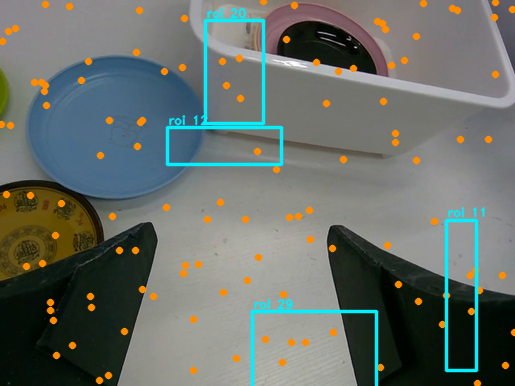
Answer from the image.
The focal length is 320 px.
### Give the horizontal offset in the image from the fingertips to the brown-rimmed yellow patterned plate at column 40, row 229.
From here, 22.1 cm to the left.

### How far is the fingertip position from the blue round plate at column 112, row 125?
Estimated at 31.5 cm.

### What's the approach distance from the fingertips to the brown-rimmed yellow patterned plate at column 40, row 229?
10.1 cm forward.

